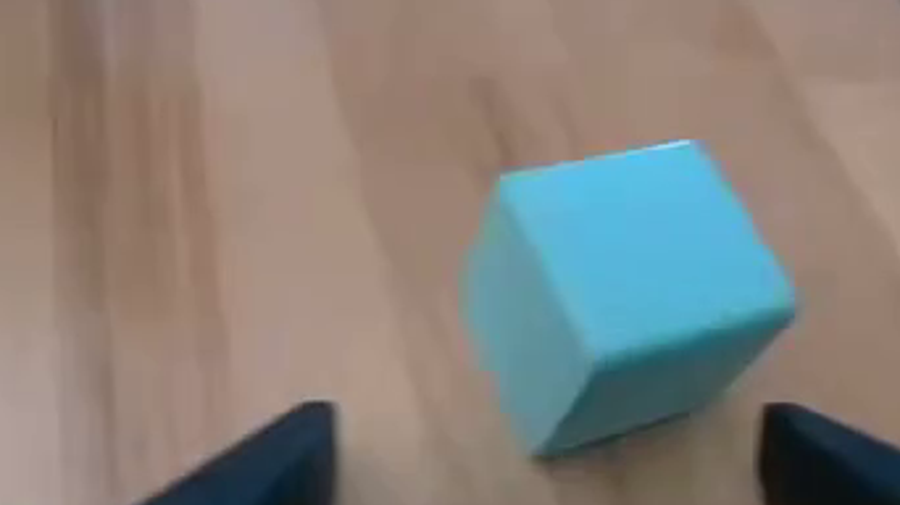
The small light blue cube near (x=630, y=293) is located 25 mm from the end effector's fingertips.
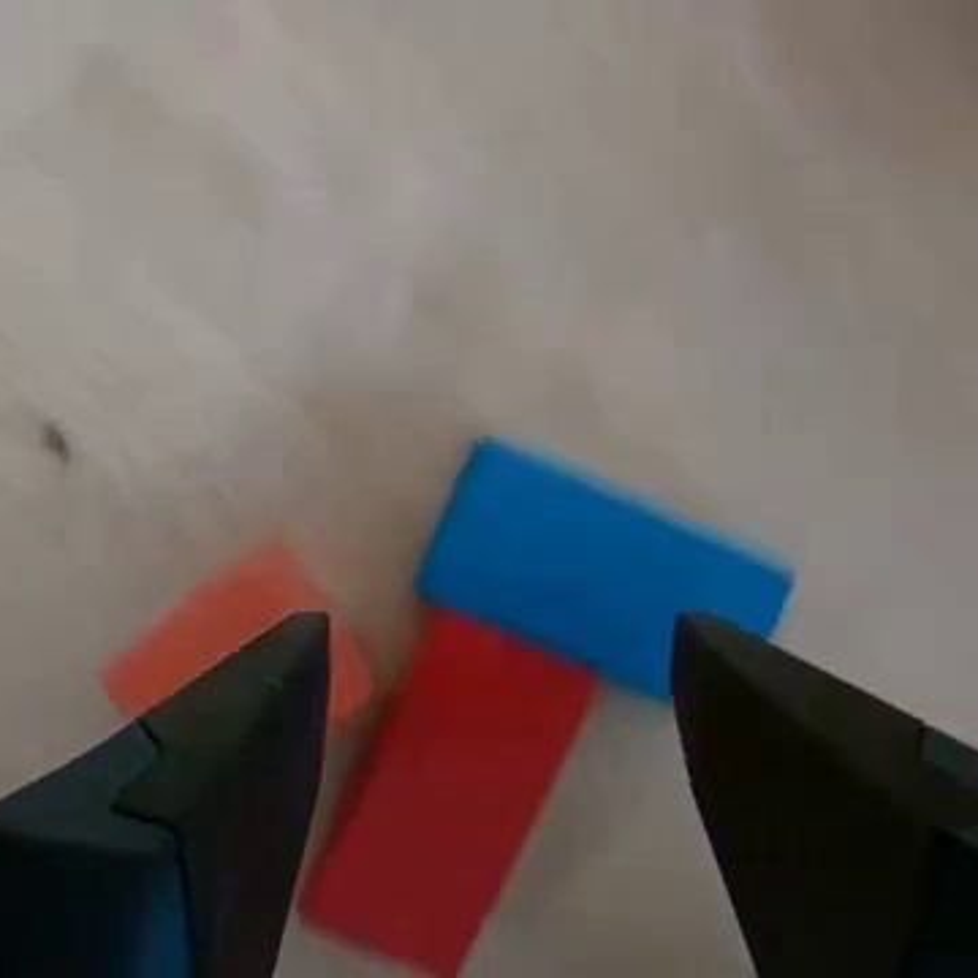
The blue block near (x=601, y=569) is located 44 mm from the end effector's fingertips.
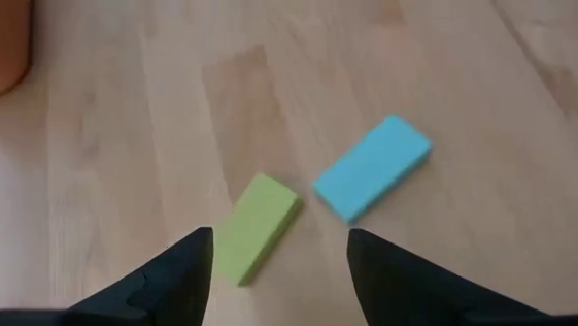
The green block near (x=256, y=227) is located 78 mm from the end effector's fingertips.
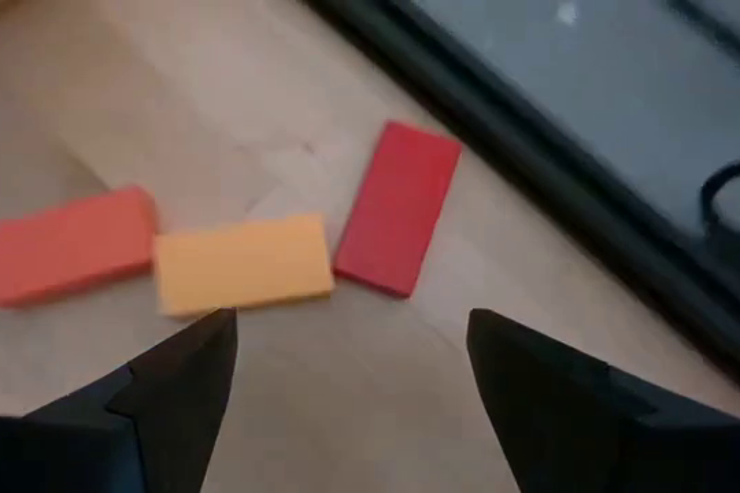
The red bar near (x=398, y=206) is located 61 mm from the end effector's fingertips.
